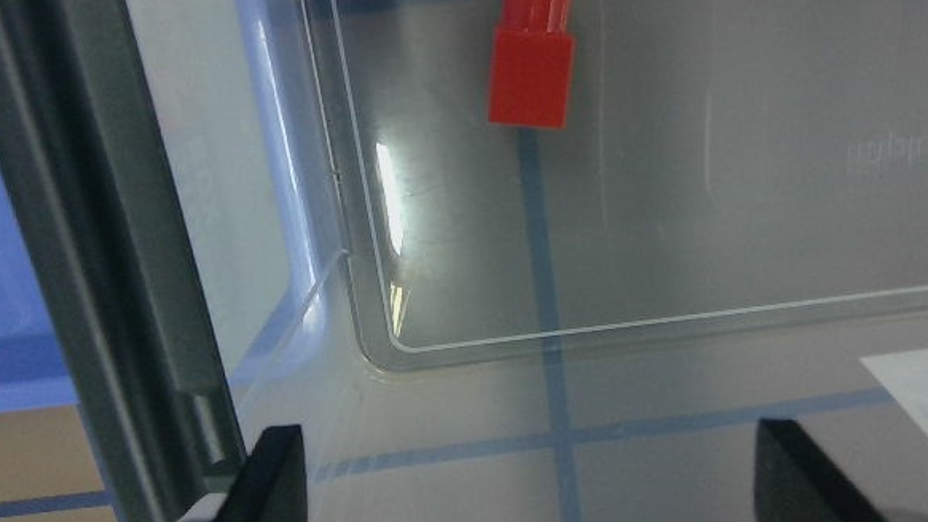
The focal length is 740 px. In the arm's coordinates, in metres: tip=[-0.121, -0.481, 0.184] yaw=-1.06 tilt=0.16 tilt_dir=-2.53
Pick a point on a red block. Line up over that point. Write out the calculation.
Red block: at (533, 51)
Spot straight below the gripper: (489, 185)
Gap right in the picture ≈ 0.017 m
Gap up in the picture ≈ 0.066 m
Picture right, in the arm's axes = (cos(yaw), sin(yaw)) = (cos(-1.06), sin(-1.06)) = (0.489, -0.872)
Picture up, in the arm's axes = (-sin(yaw), cos(yaw)) = (0.872, 0.489)
Move = gap right × picture right + gap up × picture up = 0.017 × (0.489, -0.872) + 0.066 × (0.872, 0.489) = (0.066, 0.017) m
Goal = tip + move = (-0.121, -0.481) + (0.066, 0.017) = (-0.055, -0.464) m
Length of the move = √(0.066² + 0.017²) = 0.068 m
Already lined up (within 0.02 m)? 0.068 ≥ 0.02, so no
